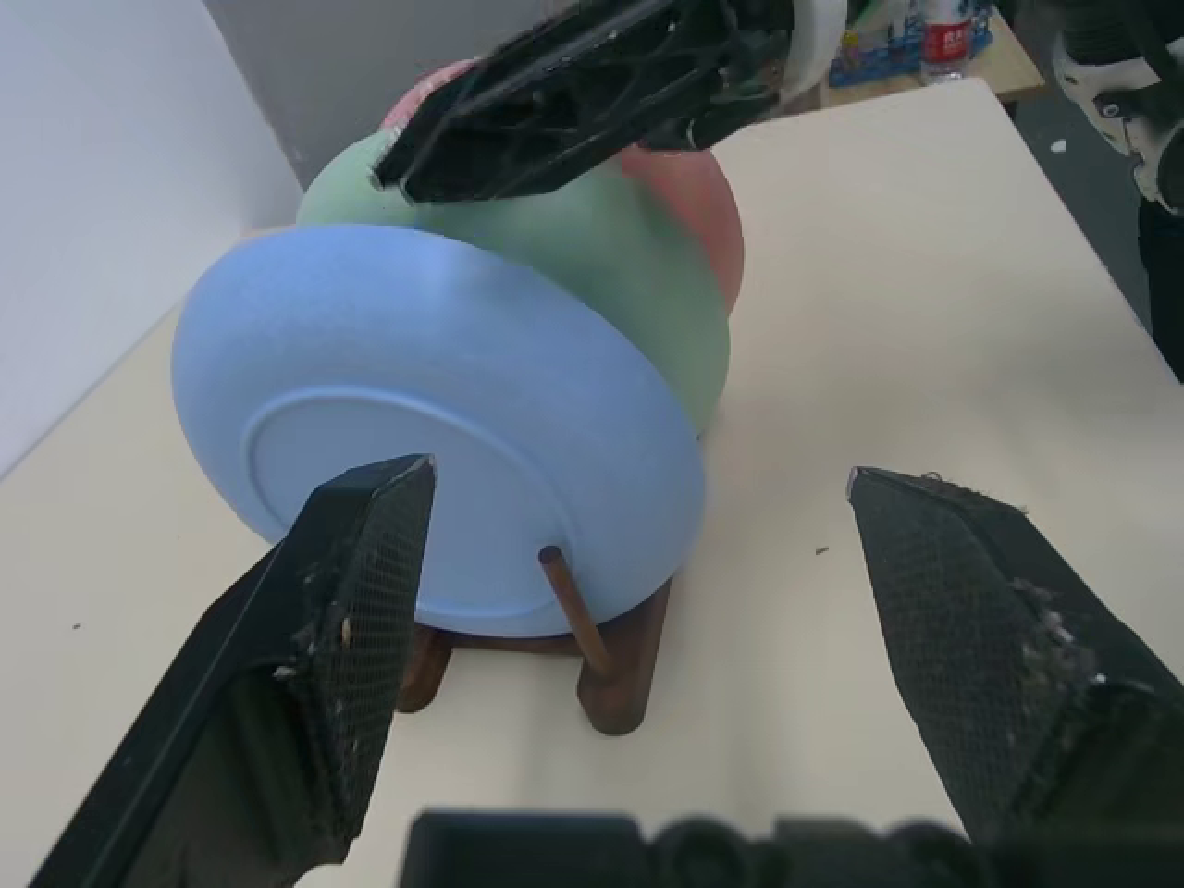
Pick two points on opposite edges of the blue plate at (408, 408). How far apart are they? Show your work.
Physical size ≈ 16.2 cm
Edge pixels: (191, 292), (685, 557)
Size in the image = √((685 - 191)² + (557 - 292)²) = 561 px
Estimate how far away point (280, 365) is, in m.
0.184
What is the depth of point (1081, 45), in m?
0.238
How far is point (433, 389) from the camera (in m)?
0.177
